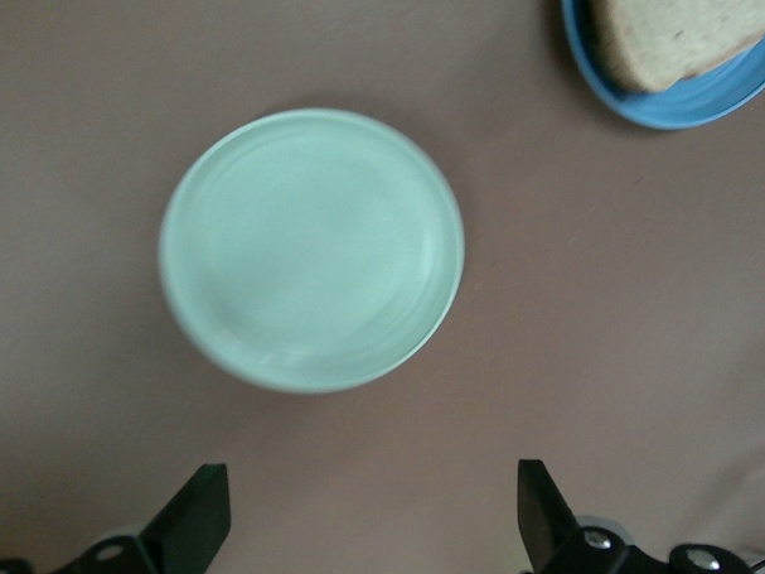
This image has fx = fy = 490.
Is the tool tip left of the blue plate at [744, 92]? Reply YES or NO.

YES

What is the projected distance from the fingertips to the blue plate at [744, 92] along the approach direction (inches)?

8.2 in

